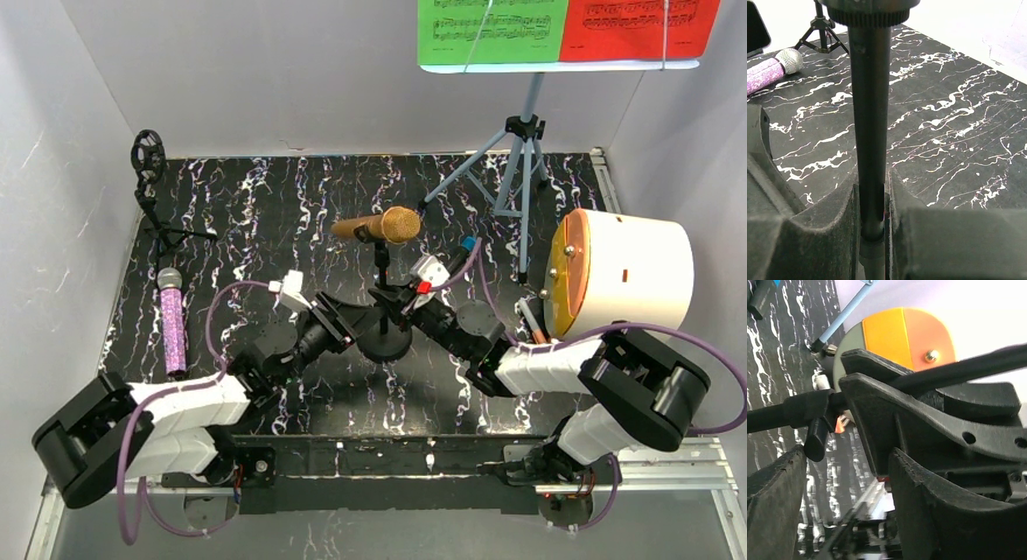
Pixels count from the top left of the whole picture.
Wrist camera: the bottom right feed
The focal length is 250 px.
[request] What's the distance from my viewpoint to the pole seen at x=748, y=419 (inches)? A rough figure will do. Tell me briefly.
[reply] In this image, the depth of the pole seen at x=748, y=419 is roughly 6 in.
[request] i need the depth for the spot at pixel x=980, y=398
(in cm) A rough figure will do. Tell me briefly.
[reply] The range from the camera to the spot at pixel x=980, y=398 is 17 cm.
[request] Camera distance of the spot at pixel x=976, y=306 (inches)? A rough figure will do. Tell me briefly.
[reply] The spot at pixel x=976, y=306 lies at roughly 26 in from the camera.
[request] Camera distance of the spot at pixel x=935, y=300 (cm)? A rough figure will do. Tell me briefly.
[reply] Measured from the camera, the spot at pixel x=935, y=300 is 69 cm away.
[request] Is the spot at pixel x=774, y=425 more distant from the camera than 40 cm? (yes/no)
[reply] no
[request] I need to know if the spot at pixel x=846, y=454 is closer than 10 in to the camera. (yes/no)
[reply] no
